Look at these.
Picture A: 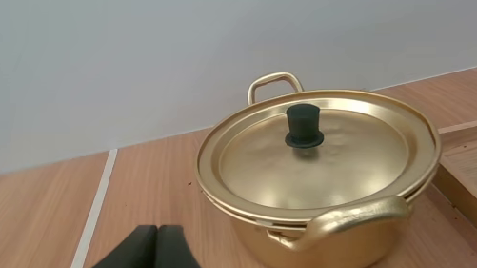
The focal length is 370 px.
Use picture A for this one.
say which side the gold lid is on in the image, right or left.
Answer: Right.
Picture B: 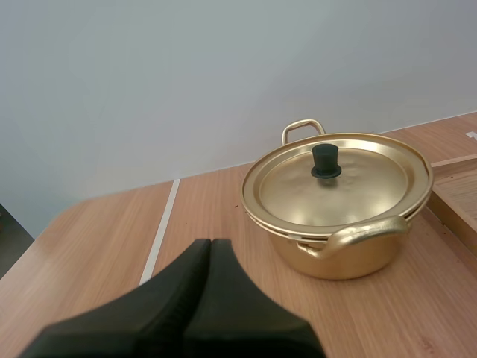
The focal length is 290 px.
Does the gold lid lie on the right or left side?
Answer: Right.
